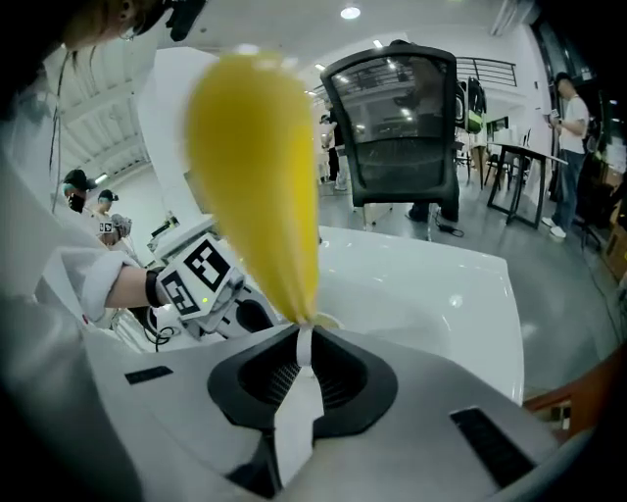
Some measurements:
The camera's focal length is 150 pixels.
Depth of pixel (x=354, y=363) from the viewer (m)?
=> Seen from the camera, pixel (x=354, y=363) lies at a depth of 0.061 m.
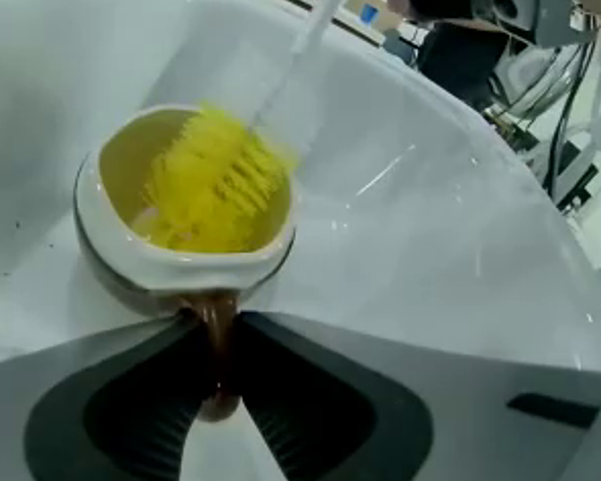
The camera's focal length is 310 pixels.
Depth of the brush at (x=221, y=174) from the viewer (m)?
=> Seen from the camera, the brush at (x=221, y=174) lies at a depth of 0.118 m.
